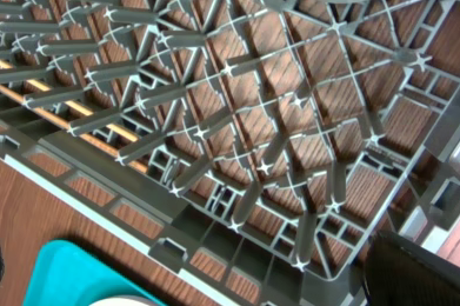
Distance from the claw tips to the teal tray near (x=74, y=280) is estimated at 45 cm.
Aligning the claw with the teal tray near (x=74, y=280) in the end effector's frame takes 14 cm to the left and 33 cm down.
